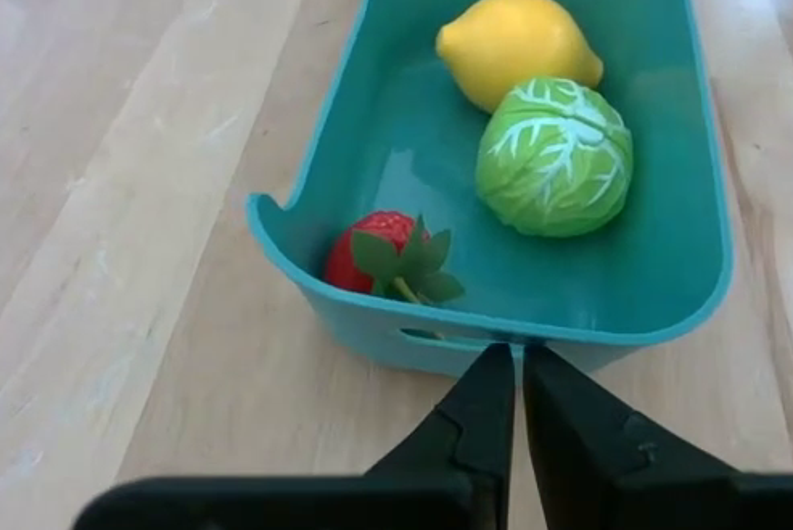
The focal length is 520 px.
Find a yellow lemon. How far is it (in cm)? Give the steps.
Pixel: (518, 47)
Edges: (463, 91), (572, 19)
Size in pixels = sqrt((572 - 463)^2 + (91 - 19)^2) = 131 px
Actual size ≈ 4.3 cm
Depth = focal length * actual size / size in pixels = 520 * 4.3 / 131 = 17.1 cm
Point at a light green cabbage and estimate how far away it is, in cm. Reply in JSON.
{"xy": [554, 157], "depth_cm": 14.6}
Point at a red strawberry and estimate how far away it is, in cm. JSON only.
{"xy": [377, 252], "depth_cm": 13.4}
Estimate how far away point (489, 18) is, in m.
0.17
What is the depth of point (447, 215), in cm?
17.4
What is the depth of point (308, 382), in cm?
14.4
